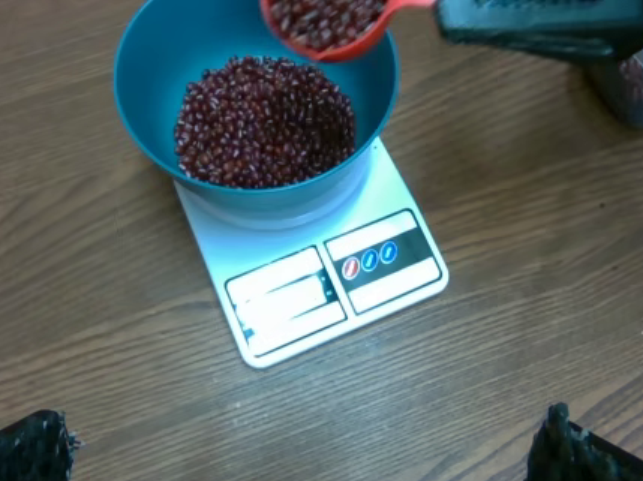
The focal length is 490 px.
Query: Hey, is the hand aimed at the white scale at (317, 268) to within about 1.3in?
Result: no
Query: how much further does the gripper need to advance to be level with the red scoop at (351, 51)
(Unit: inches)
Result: approximately 6.9in
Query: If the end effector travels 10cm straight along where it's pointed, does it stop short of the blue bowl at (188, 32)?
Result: yes
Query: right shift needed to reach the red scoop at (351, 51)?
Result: yes
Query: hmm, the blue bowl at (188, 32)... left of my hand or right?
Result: left
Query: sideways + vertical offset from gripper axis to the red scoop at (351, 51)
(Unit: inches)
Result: right 0.8in and up 2.5in
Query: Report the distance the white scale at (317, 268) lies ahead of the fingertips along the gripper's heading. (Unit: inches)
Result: approximately 8.9in
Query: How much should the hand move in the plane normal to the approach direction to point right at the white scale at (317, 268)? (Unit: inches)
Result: right 0.3in and down 2.9in
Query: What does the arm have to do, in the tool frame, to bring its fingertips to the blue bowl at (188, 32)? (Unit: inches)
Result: left 3.1in, up 2.8in and forward 11.4in
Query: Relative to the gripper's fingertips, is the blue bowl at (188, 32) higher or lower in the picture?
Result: higher
